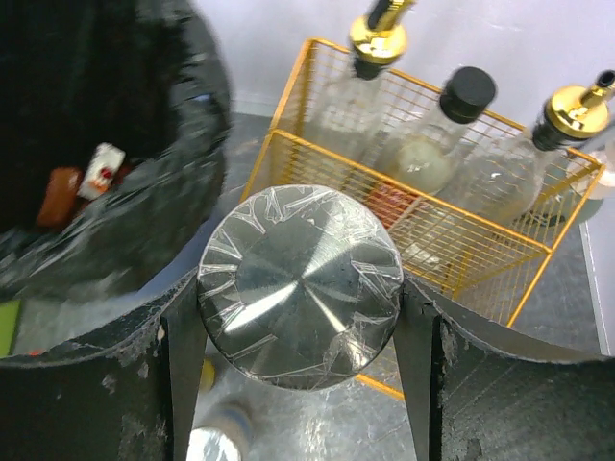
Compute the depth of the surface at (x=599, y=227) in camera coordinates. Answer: 21.9 in
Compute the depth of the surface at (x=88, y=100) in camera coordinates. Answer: 14.6 in
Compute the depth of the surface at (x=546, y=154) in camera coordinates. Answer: 10.0 in
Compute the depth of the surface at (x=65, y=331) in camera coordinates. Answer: 17.0 in
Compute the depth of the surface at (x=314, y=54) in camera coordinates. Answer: 12.7 in
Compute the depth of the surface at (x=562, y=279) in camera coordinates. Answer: 20.3 in
